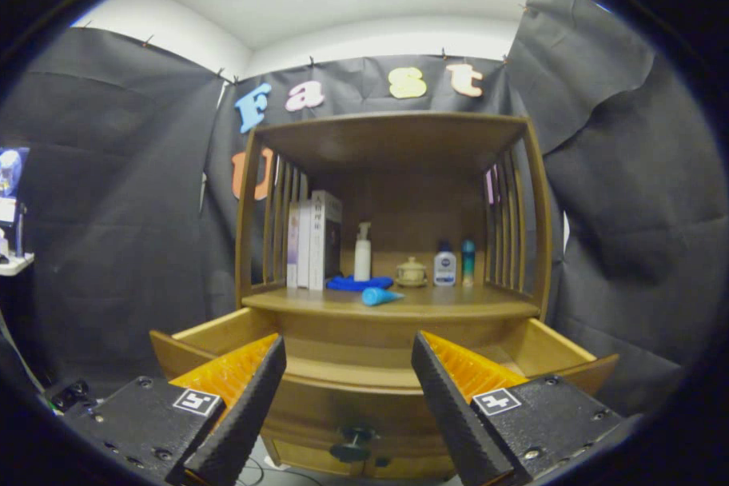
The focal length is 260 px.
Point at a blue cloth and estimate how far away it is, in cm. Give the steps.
Pixel: (340, 282)
Endpoints: (328, 282), (392, 285)
Size in the image = sqrt((392 - 328)^2 + (285 - 282)^2) = 64 px
Actual size ≈ 15.8 cm
Distance = focal length * actual size / size in the image = 260 * 15.8 / 64 = 64.2 cm
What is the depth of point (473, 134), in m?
0.440
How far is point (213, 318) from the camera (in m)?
1.162
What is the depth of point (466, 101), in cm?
107.9
